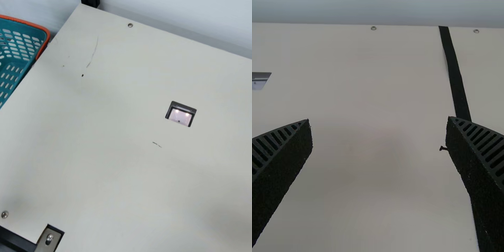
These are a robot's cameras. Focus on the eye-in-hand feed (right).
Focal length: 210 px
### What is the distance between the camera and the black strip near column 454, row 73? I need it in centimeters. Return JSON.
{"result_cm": 39.6}

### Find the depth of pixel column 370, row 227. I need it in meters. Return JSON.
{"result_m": 0.242}

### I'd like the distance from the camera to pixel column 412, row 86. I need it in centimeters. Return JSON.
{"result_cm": 38.0}

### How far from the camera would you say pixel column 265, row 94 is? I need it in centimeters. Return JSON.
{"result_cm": 38.8}

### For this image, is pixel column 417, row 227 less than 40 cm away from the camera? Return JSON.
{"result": true}

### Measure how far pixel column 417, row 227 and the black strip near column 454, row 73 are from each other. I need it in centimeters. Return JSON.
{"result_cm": 29.2}

